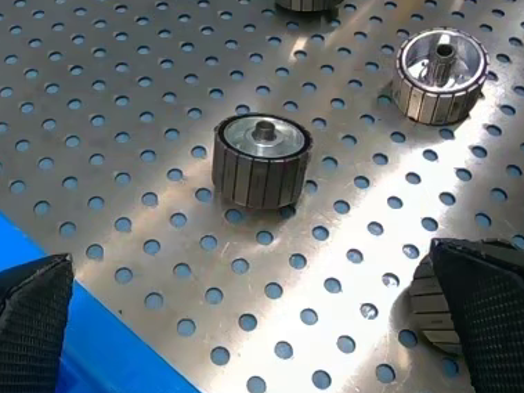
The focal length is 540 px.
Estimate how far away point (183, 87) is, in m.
0.270
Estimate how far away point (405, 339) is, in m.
0.196
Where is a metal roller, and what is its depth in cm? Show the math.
Pixel: (262, 151)
Edge pixels: (213, 158), (307, 164)
Size in pixels = √((307 - 213)² + (164 - 158)²) = 94 px
Physical size ≈ 3.7 cm
Depth = focal length × physical size / size in pixels = 540 × 3.7 / 94 = 21.3 cm
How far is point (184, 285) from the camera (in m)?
0.208
